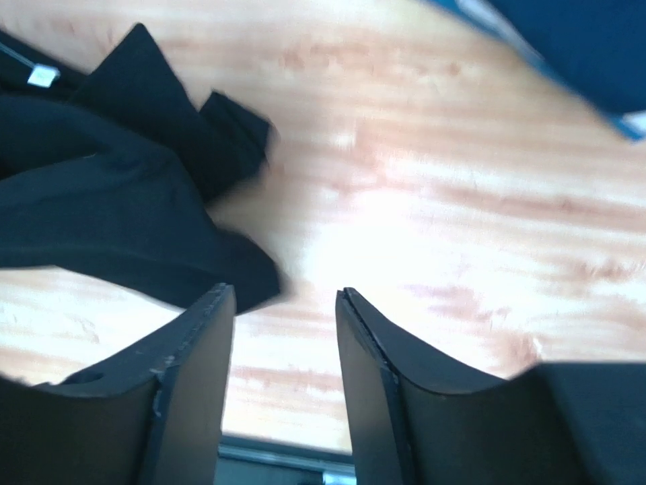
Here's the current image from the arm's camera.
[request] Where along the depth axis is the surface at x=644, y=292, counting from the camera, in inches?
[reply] About 16.3 in.
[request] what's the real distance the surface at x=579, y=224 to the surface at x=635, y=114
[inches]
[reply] About 4.5 in.
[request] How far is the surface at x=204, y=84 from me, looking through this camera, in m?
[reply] About 0.404 m.
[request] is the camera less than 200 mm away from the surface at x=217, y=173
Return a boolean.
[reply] False
